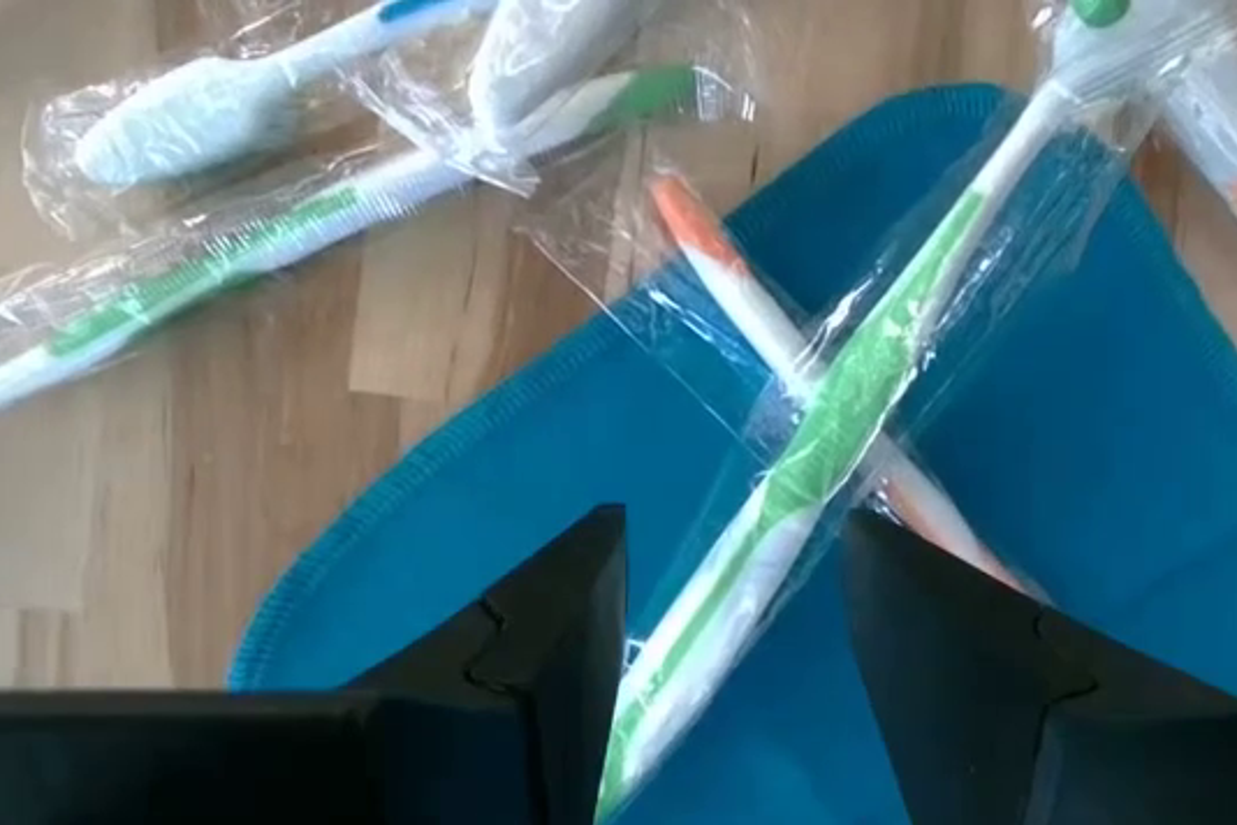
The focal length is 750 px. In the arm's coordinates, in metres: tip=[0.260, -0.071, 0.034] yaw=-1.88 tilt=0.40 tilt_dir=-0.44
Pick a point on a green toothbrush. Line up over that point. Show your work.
Green toothbrush: at (851, 418)
Where the gripper would land: (723, 542)
Offset right in the picture ≈ 0.019 m
Offset up in the picture ≈ 0.021 m
Picture right, in the arm's axes = (cos(yaw), sin(yaw)) = (cos(-1.88), sin(-1.88)) = (-0.304, -0.953)
Picture up, in the arm's axes = (-sin(yaw), cos(yaw)) = (0.953, -0.304)
Move = offset right × picture right + offset up × picture up = 0.019 × (-0.304, -0.953) + 0.021 × (0.953, -0.304) = (0.014, -0.024) m
New position = tip + move = (0.260, -0.071) + (0.014, -0.024) = (0.274, -0.095) m
Distance to move = √(0.014² + (-0.024)²) = 0.028 m
Lined up to begin with (within 0.02 m)? 0.028 ≥ 0.02, so no
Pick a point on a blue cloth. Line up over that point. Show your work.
Blue cloth: at (1082, 464)
Where the gripper would land: (723, 542)
Offset right in the picture ≈ 0.067 m
Offset up in the picture ≈ 0.013 m
Picture right, in the arm's axes = (cos(yaw), sin(yaw)) = (cos(-1.88), sin(-1.88)) = (-0.304, -0.953)
Picture up, in the arm's axes = (-sin(yaw), cos(yaw)) = (0.953, -0.304)
Move = offset right × picture right + offset up × picture up = 0.067 × (-0.304, -0.953) + 0.013 × (0.953, -0.304) = (-0.008, -0.068) m
New position = tip + move = (0.260, -0.071) + (-0.008, -0.068) = (0.252, -0.139) m
Distance to move = √((-0.008)² + (-0.068)²) = 0.068 m
Lined up to begin with (within 0.02 m)? 0.068 ≥ 0.02, so no
